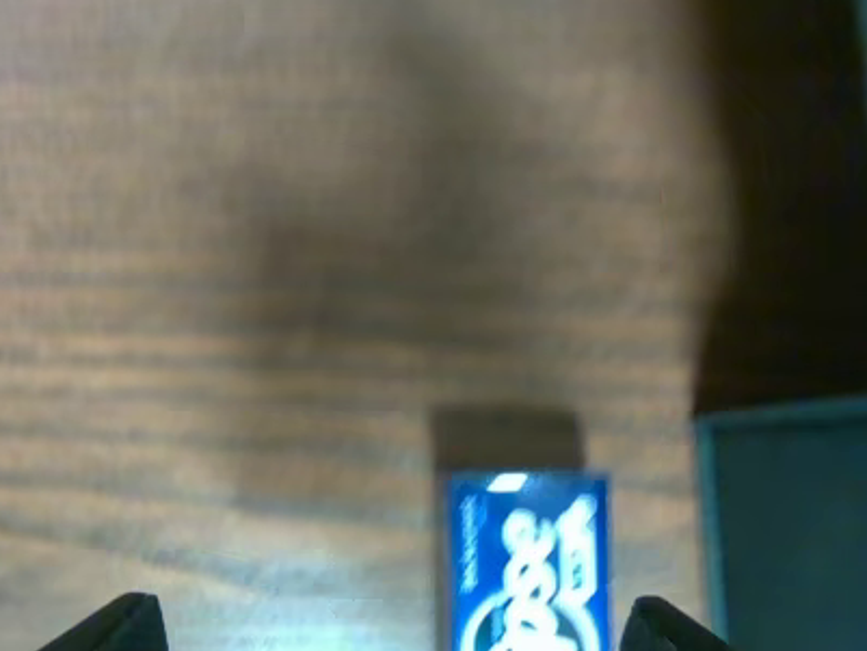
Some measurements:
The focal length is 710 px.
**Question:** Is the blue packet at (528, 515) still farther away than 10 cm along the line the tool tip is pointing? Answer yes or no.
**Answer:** no

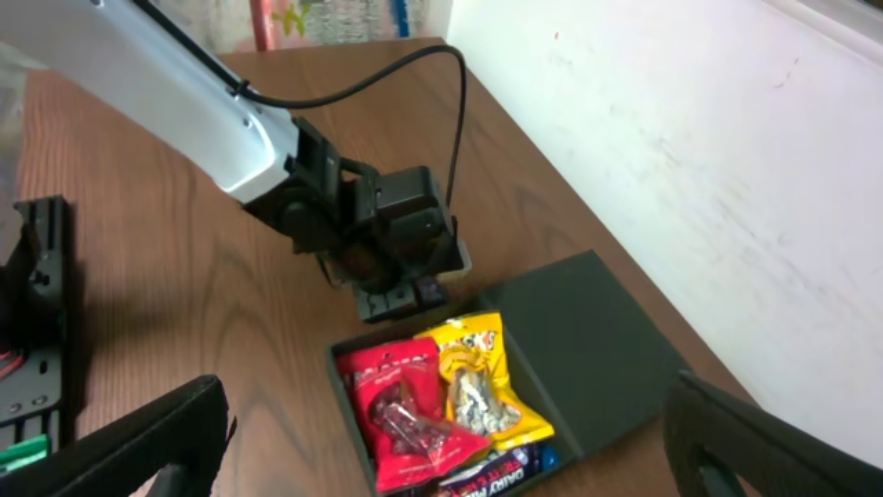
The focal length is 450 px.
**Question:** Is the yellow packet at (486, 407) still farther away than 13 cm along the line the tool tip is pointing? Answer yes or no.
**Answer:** yes

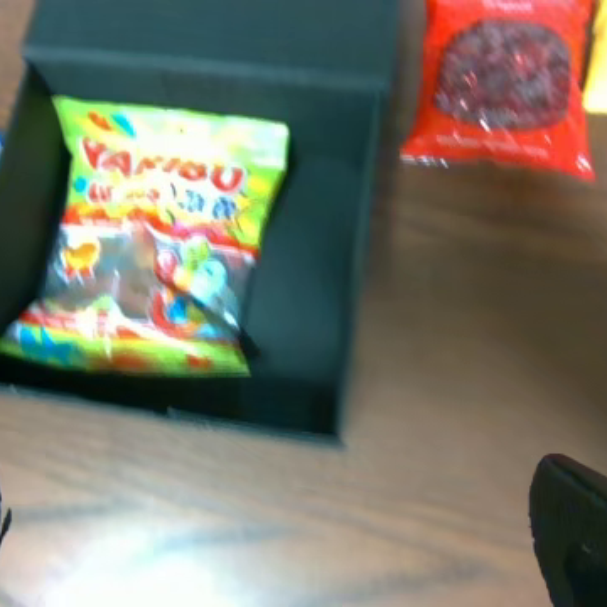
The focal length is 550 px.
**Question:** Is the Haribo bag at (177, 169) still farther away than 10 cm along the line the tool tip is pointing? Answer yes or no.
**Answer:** yes

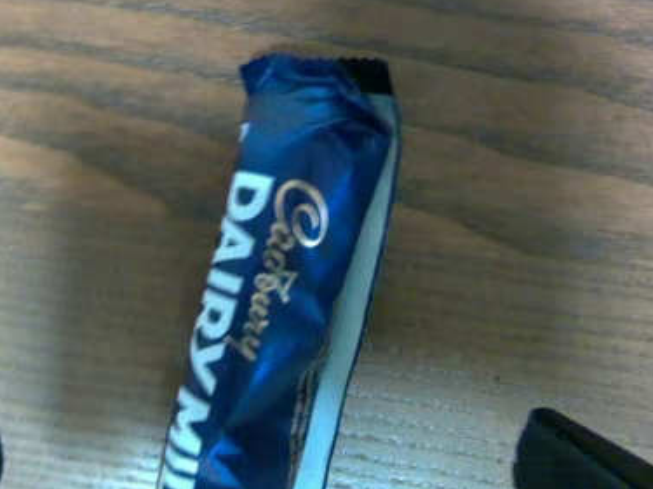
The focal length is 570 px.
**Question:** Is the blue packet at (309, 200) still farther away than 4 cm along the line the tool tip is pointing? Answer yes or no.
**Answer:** no

